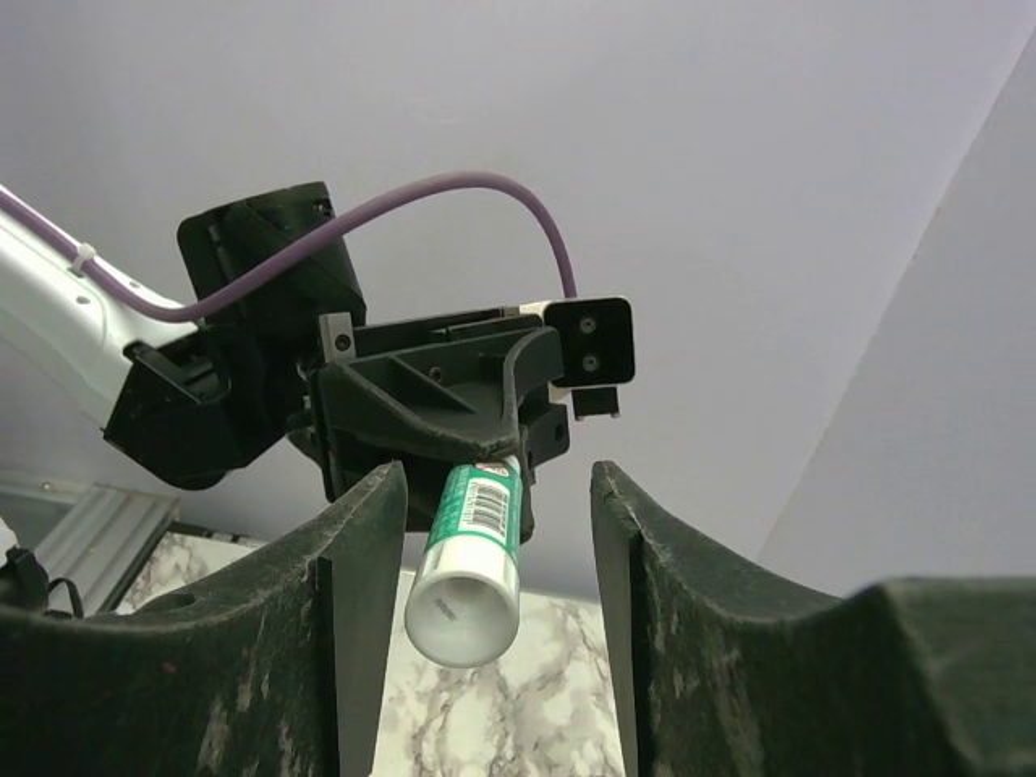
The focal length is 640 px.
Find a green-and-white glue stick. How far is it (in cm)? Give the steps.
Pixel: (473, 543)
Edges: (422, 561), (517, 562)
Apparent span = √((517 − 422)² + (562 − 561)²) = 95 px
Real span ≈ 1.8 cm
Depth = focal length × real span ÷ apparent span = 640 × 1.8 ÷ 95 = 12.1 cm
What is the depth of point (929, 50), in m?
0.604
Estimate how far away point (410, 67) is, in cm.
57.4
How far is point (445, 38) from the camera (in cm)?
56.6
